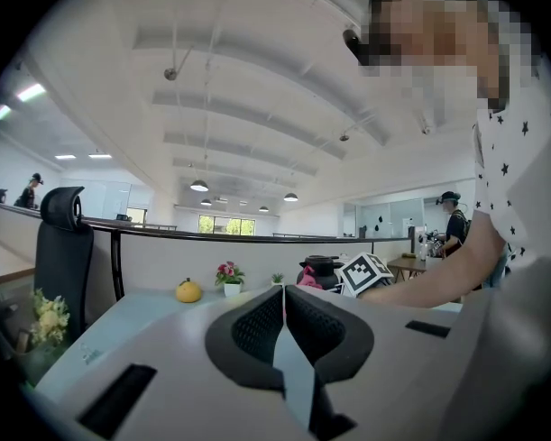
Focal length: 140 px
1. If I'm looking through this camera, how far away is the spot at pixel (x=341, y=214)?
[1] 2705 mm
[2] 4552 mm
2
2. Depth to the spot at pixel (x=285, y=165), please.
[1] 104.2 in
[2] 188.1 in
2
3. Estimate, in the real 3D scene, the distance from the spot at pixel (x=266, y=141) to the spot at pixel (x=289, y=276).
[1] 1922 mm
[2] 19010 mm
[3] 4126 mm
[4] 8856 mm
3
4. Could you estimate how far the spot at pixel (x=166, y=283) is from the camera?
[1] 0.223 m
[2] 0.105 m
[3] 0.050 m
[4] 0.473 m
4
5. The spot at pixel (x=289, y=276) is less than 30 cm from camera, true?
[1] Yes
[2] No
2
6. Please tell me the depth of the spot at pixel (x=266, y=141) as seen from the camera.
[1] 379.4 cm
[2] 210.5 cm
1
